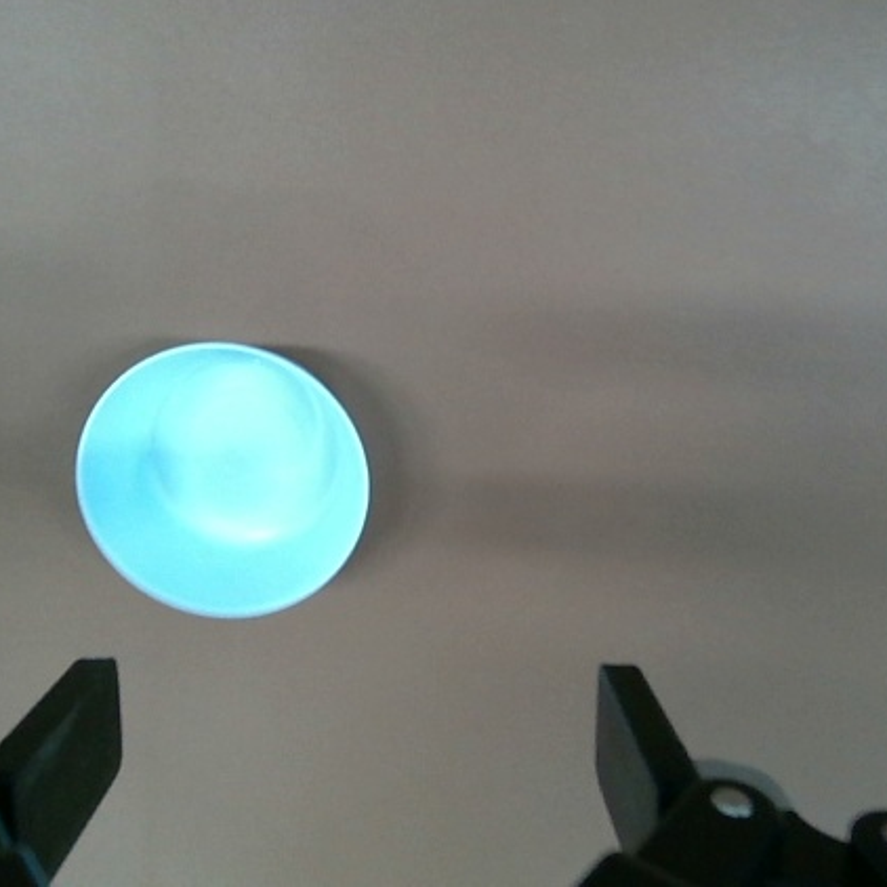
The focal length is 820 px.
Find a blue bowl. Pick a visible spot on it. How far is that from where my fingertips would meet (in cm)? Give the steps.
Where the fingertips would meet: pixel (365, 682), depth ≈ 16.4 cm
Blue bowl: pixel (221, 476), depth ≈ 37.3 cm
Ahead = object depth - fingertip depth = 37.3 - 16.4 = 20.9 cm
Right of the fingertips ≈ -8.0 cm
Down from the fingertips ≈ -1.8 cm
Straight-line distance = sqrt(ahead^2 + right^2 + down^2) = sqrt(20.9^2 + (-8.0)^2 + (-1.8)^2) = 22.5 cm
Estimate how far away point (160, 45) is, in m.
0.33
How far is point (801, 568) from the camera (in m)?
0.39
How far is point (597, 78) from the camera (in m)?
0.33
